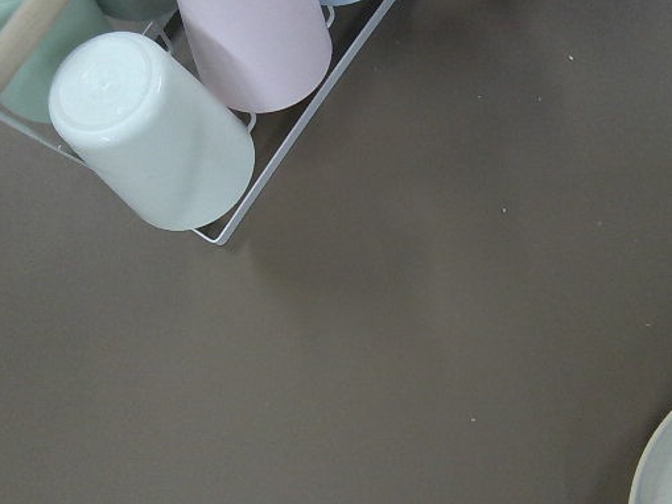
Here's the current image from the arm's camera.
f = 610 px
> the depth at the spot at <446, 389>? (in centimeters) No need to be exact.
38 centimetres.
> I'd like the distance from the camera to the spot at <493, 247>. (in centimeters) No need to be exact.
39 centimetres.
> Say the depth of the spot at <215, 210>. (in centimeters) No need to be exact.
32 centimetres.
